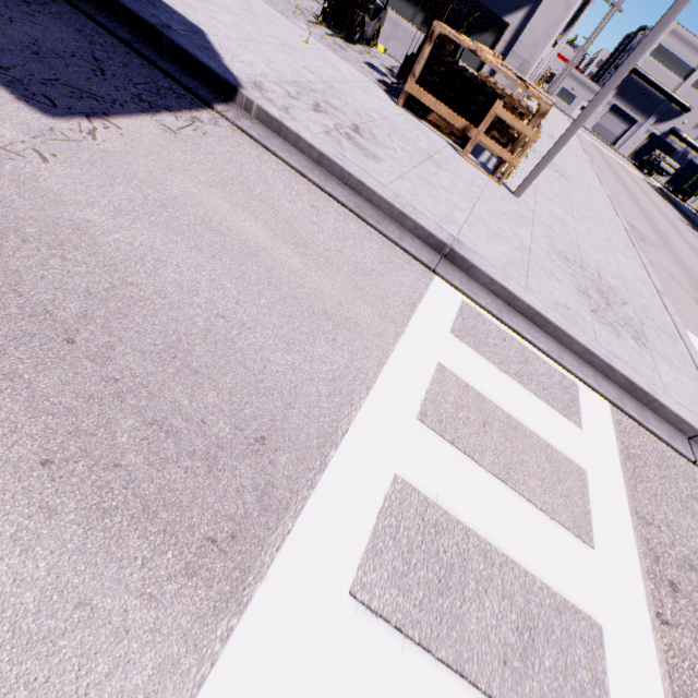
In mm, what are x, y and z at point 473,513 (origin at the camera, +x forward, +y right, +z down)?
(2643, 946, 1243)

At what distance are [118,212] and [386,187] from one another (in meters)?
3.39

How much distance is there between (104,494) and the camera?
1736 millimetres

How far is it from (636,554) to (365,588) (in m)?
2.79

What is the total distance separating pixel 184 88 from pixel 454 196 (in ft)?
14.2

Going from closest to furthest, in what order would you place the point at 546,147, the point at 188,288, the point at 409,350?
the point at 188,288, the point at 409,350, the point at 546,147

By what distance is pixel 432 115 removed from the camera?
27.4ft

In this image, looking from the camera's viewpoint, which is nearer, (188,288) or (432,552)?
(432,552)

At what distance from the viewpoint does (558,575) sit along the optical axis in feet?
8.68

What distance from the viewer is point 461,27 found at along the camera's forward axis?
1204 cm

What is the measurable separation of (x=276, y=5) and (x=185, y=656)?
13595 millimetres

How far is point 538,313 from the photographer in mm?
4766

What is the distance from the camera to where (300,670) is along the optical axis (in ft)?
5.47

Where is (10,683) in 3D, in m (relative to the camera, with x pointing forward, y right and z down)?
(1.29, -1.25, 1.23)

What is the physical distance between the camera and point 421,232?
15.8ft

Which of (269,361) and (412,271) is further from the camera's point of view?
(412,271)

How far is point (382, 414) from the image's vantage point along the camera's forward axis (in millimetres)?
2818

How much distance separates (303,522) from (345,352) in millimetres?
1420

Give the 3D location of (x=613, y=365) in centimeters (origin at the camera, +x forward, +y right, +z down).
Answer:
(475, 360, 23)

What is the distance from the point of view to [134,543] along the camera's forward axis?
168 centimetres

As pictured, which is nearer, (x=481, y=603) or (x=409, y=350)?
(x=481, y=603)

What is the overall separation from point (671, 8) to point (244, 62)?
6941 millimetres

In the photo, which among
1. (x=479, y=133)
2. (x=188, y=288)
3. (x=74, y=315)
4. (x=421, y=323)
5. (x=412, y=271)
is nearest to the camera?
(x=74, y=315)
